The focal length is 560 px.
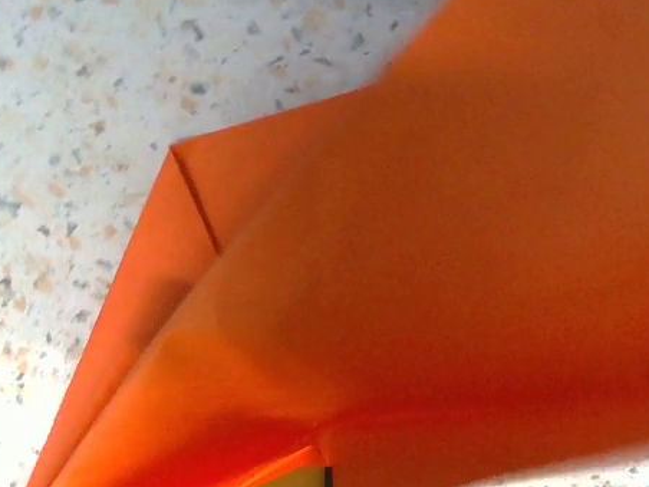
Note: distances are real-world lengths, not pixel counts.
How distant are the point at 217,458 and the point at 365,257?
0.055m

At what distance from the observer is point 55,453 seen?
0.123 m

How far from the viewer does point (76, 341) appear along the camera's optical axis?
11.9cm

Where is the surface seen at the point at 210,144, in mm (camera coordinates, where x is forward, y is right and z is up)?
(114, -23, 20)

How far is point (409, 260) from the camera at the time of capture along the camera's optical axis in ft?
0.395

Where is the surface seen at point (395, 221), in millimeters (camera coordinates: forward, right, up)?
(119, 15, 4)

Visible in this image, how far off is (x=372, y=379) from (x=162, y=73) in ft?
0.249

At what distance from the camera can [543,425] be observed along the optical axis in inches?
5.02

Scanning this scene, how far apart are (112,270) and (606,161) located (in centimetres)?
10.8

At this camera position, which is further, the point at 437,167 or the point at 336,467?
the point at 437,167

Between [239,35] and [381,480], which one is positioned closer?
[381,480]

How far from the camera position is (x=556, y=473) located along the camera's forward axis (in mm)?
130

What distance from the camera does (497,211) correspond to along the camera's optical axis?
0.401 ft

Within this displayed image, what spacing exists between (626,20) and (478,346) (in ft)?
0.242

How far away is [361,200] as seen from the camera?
0.118 metres

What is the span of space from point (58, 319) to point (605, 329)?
120 millimetres

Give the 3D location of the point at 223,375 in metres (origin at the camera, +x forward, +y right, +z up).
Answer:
(0.117, -0.021, -0.028)

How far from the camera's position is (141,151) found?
113 mm

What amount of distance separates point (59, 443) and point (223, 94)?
3.32 inches

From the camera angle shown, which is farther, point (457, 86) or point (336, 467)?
point (457, 86)

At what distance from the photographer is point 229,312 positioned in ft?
0.381
